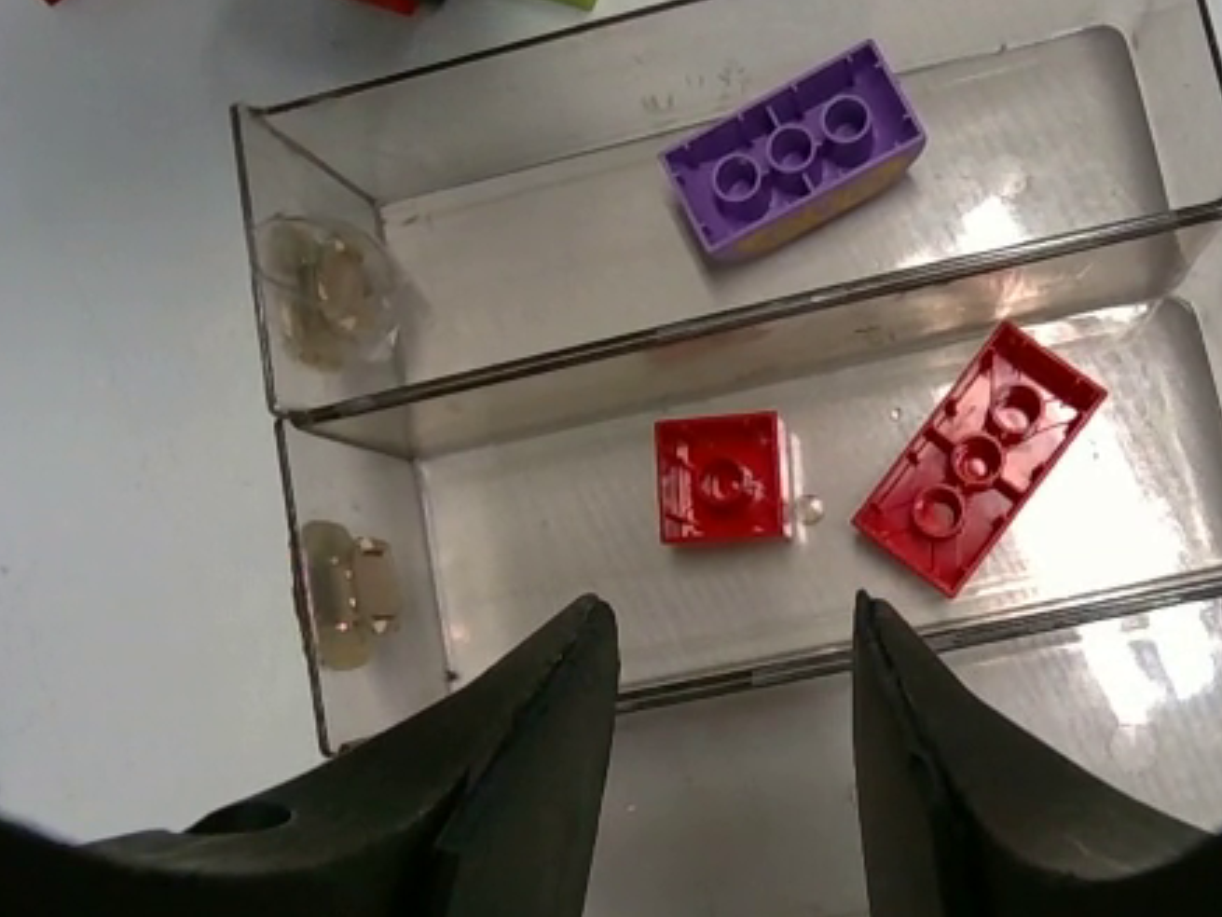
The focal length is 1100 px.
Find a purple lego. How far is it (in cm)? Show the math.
Position in the image: (837, 135)
Edges: (688, 218), (904, 99)
Size in the image = sqrt((904 - 688)^2 + (218 - 99)^2) = 247 px
True size: about 6.5 cm
Depth = focal length * true size / size in the image = 1100 * 6.5 / 247 = 28.9 cm
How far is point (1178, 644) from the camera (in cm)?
28.4
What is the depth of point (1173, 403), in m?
0.289
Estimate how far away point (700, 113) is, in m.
0.309
